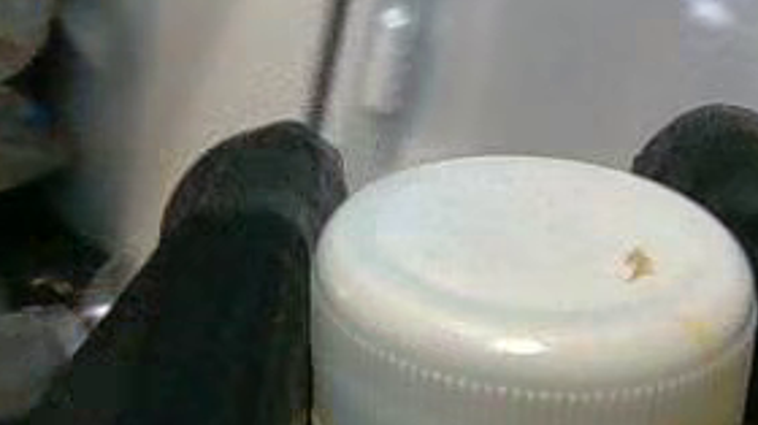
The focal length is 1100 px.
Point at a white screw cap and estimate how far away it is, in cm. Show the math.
Location: (537, 323)
Opposite edges: (311, 344), (749, 367)
Size in pixels = sqrt((749 - 311)^2 + (367 - 344)^2) = 439 px
True size: about 2.6 cm
Distance = focal length * true size / size in pixels = 1100 * 2.6 / 439 = 6.5 cm
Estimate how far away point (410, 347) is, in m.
0.062
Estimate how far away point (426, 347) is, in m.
0.061
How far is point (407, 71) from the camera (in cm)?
36.1
